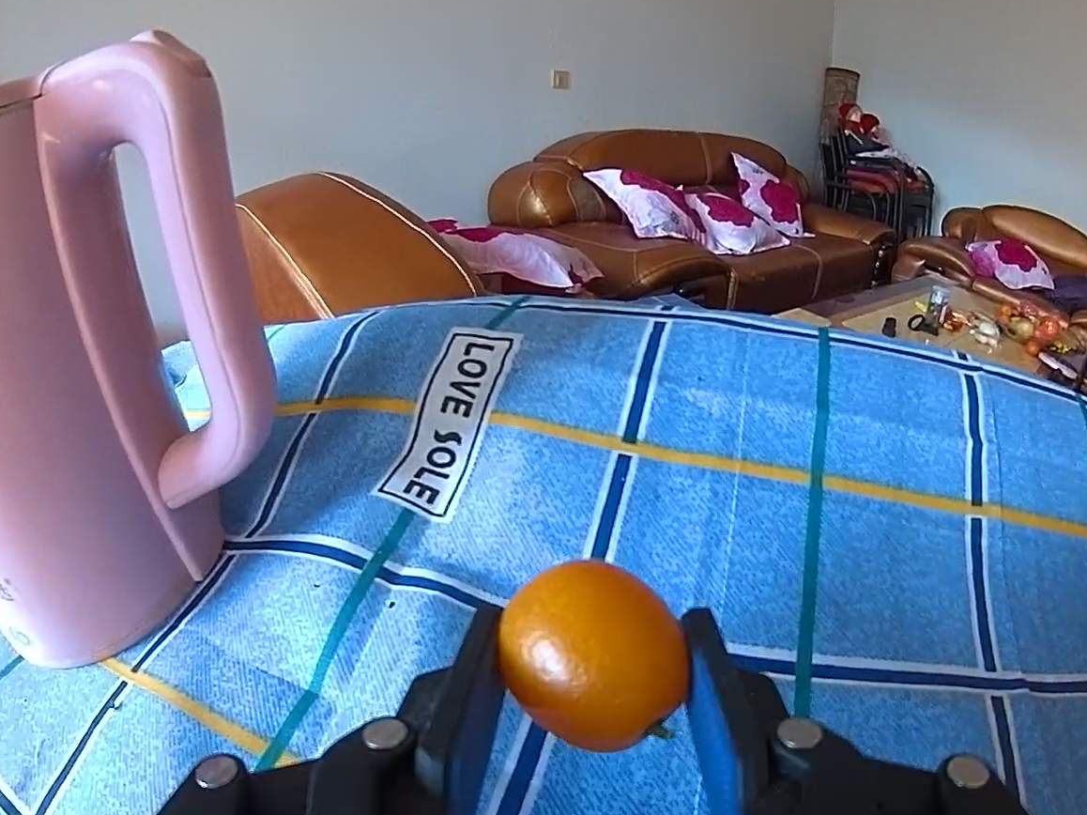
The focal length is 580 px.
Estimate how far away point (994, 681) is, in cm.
16.3
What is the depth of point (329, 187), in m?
0.90
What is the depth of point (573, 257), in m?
1.37
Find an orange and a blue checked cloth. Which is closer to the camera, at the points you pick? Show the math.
Orange: pixel (595, 666), depth ≈ 9.5 cm
Blue checked cloth: pixel (986, 534), depth ≈ 20.3 cm
Depths: 9.5 < 20.3
Closer to the camera: orange
